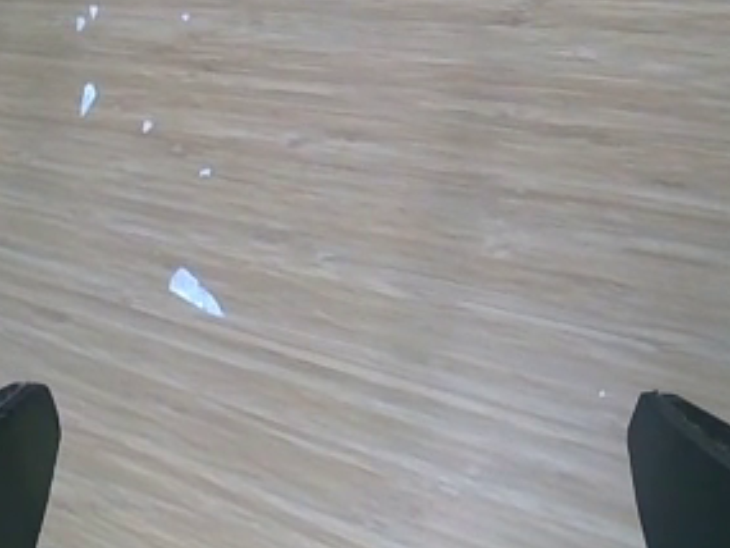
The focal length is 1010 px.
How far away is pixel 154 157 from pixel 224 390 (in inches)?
4.62

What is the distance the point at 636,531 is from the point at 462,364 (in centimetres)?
8.4

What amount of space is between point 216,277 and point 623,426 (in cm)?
19.1

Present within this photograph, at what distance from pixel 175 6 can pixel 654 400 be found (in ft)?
1.258

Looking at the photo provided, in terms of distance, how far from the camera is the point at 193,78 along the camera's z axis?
0.460 m

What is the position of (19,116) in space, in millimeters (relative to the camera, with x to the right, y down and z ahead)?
(-183, -83, 529)

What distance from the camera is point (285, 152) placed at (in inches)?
16.75

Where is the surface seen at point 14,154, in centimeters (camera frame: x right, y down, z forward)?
(-18.5, -6.3, 52.7)

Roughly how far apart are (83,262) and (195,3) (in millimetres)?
136

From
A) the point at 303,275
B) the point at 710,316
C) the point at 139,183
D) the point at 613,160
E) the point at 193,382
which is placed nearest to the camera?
the point at 710,316

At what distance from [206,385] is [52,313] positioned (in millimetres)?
110

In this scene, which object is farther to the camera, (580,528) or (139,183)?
(139,183)

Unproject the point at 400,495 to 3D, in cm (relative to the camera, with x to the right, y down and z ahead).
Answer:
(1.3, 8.4, 37.8)

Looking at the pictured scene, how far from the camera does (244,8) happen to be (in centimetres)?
44.7

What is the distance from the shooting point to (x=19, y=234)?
519mm

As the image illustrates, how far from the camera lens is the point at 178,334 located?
0.450 meters

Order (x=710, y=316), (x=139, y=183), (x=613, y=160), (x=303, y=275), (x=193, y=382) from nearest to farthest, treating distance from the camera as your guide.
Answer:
(x=710, y=316) → (x=613, y=160) → (x=303, y=275) → (x=193, y=382) → (x=139, y=183)

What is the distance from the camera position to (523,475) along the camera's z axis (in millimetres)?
352

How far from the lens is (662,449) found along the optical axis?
0.134 m

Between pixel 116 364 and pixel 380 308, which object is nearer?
pixel 380 308

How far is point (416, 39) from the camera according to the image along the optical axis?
39.4cm

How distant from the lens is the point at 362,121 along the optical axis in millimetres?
405

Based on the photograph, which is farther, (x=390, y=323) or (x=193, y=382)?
(x=193, y=382)
